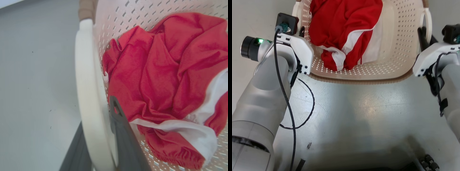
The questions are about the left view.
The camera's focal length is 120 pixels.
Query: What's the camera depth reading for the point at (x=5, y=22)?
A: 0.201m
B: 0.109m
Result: A: 0.201m
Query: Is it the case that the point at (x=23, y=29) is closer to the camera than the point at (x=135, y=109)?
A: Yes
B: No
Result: B: No
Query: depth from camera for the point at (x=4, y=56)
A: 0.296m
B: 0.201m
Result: B: 0.201m
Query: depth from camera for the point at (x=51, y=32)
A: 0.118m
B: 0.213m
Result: B: 0.213m
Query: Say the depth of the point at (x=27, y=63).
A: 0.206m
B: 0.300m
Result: A: 0.206m
